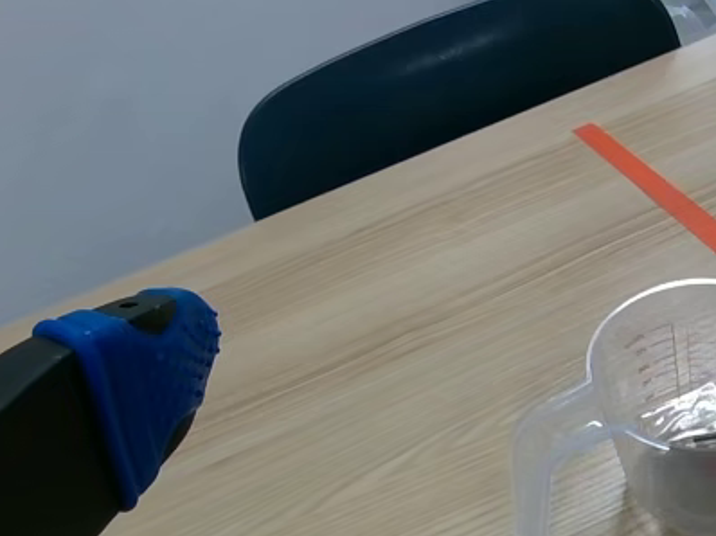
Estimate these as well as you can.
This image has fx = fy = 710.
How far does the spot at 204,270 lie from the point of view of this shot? 23.7 inches
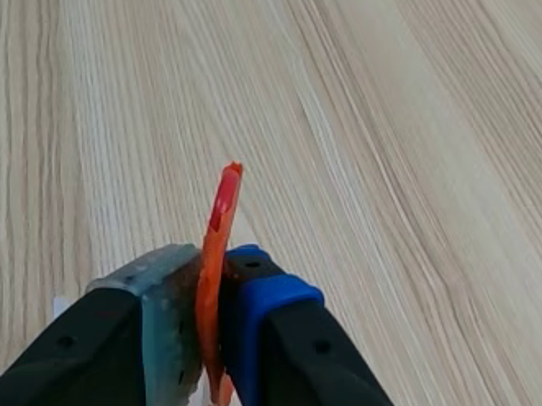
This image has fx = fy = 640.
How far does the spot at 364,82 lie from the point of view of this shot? 17.1 inches
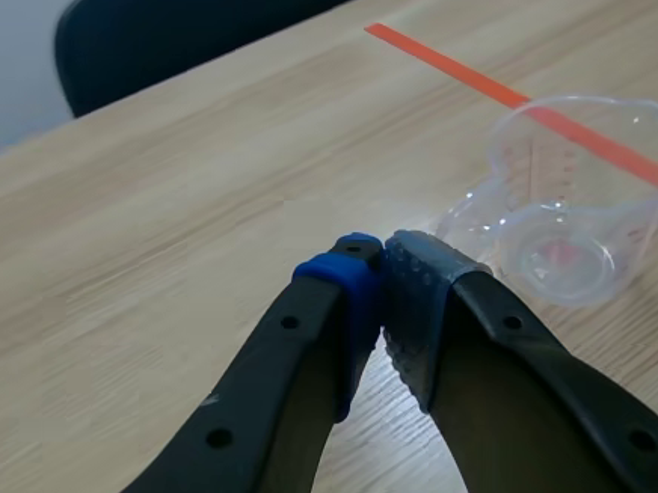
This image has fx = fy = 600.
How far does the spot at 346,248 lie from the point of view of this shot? 4.4 inches
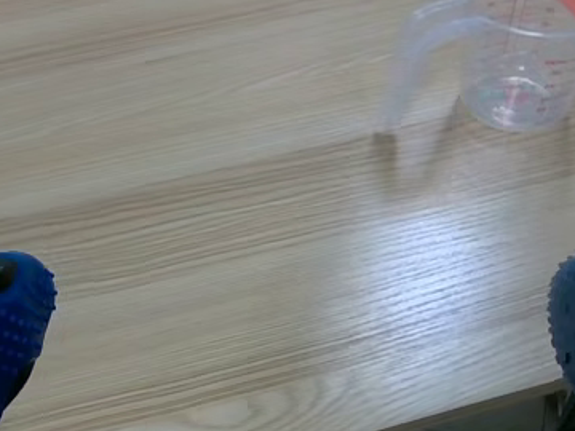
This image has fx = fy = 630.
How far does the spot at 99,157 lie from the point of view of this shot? 17.2 inches
